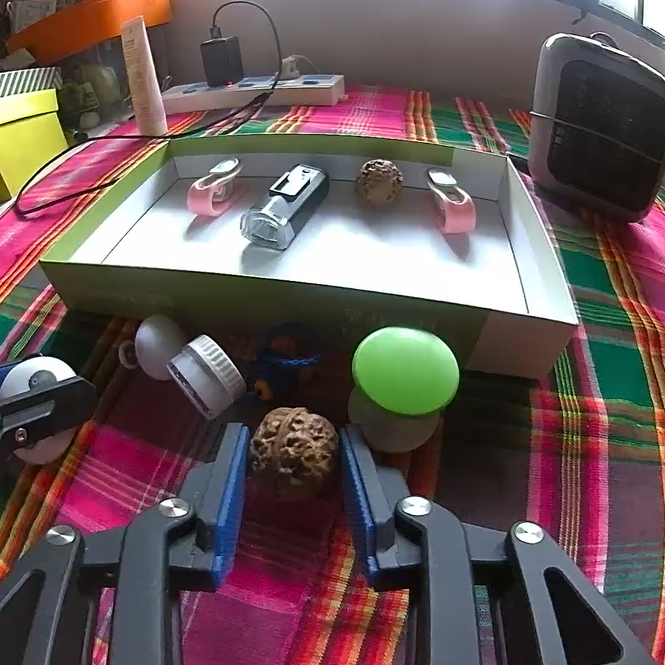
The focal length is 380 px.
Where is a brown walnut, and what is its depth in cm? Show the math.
Location: (292, 451)
Edge pixels: (273, 491), (315, 413)
Span in the image = √((315 − 273)² + (491 − 413)²) = 89 px
Real span ≈ 2.7 cm
Depth = focal length × real span / span in the image = 380 × 2.7 / 89 = 11.5 cm
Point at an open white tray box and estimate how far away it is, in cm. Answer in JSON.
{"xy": [231, 302], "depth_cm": 14.5}
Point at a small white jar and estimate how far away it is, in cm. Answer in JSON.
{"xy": [209, 373], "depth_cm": 12.5}
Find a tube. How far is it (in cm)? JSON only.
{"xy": [144, 80], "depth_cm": 31.1}
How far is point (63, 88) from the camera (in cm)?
43.3
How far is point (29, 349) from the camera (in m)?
0.17
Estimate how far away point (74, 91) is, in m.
0.44
